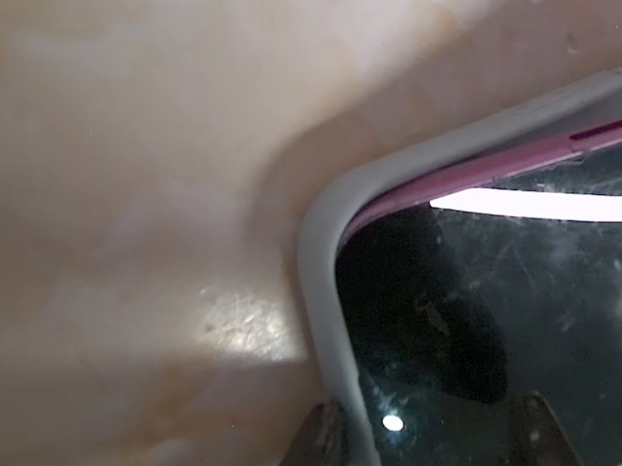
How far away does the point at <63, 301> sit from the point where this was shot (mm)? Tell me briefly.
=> Somewhere near 83 millimeters.
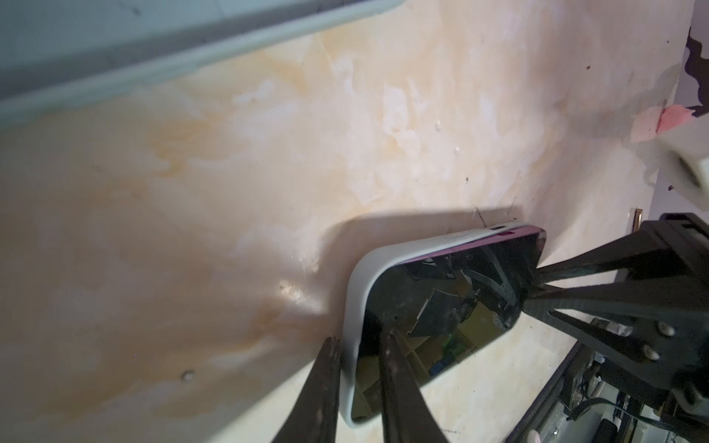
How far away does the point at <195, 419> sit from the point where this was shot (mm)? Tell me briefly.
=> Somewhere near 78 millimeters.
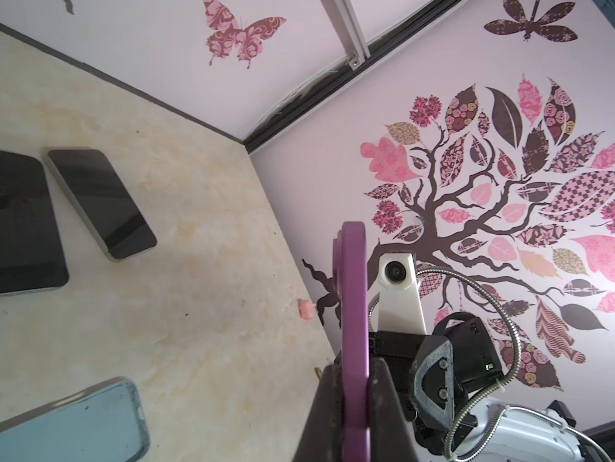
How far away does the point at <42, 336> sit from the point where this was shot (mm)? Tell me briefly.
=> Somewhere near 318 millimeters.
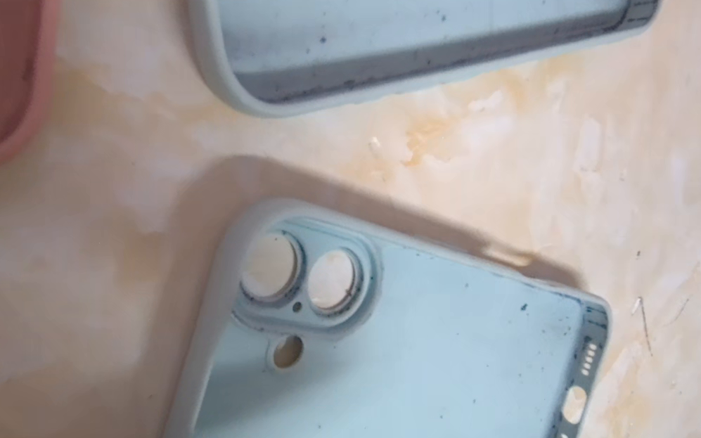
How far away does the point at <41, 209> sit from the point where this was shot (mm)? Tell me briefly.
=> Somewhere near 73 millimeters.
